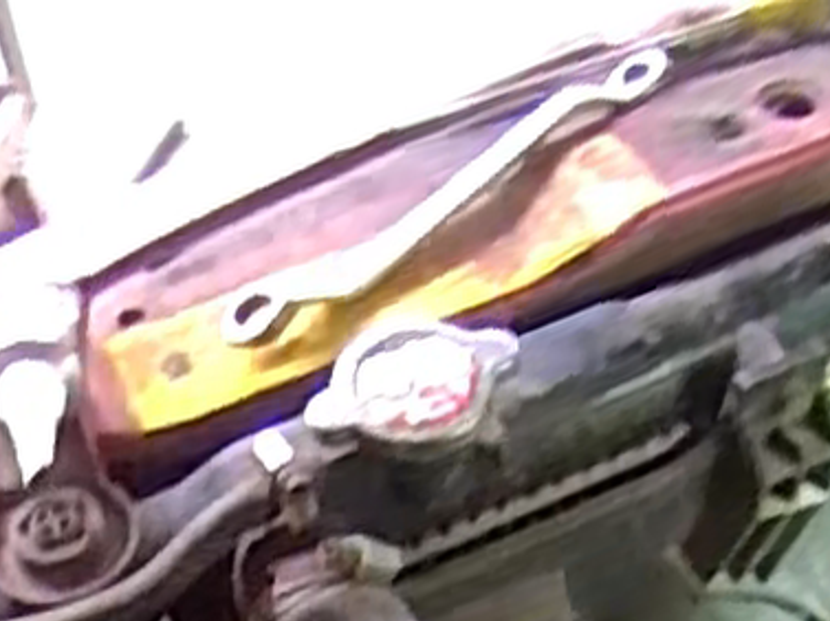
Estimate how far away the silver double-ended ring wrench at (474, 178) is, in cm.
54.6
